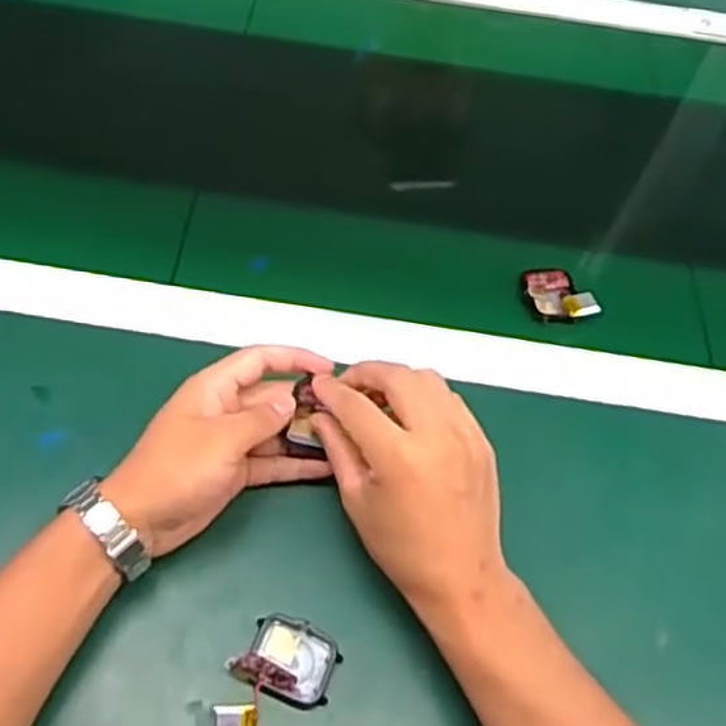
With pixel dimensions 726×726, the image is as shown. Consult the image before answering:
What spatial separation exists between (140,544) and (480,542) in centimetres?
17.2

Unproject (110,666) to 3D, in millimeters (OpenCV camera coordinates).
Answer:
(-133, 159, 436)

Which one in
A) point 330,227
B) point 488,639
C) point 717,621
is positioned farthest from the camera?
point 330,227

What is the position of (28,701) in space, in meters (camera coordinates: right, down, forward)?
(-0.159, 0.160, 0.392)

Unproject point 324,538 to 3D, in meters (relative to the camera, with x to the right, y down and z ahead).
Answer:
(-0.023, 0.101, 0.484)

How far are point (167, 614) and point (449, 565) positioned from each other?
15.7 centimetres

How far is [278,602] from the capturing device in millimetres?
460

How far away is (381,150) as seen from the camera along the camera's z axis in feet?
4.113

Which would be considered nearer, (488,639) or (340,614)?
(488,639)

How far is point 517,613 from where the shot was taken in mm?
418

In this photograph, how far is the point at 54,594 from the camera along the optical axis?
0.398m

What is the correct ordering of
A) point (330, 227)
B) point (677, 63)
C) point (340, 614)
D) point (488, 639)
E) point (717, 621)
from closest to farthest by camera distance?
point (488, 639) < point (340, 614) < point (717, 621) < point (330, 227) < point (677, 63)

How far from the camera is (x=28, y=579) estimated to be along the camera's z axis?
395 millimetres

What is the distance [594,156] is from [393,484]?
73.6 centimetres

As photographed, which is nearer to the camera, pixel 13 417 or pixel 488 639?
pixel 488 639

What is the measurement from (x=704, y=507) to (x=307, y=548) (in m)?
0.259

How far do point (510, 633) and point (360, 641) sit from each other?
0.291 ft

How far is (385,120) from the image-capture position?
1238 mm

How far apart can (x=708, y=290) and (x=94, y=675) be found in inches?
19.39

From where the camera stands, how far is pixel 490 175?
3.699 ft

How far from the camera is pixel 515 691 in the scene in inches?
15.87

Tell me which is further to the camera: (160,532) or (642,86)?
(642,86)

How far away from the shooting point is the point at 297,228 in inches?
25.31
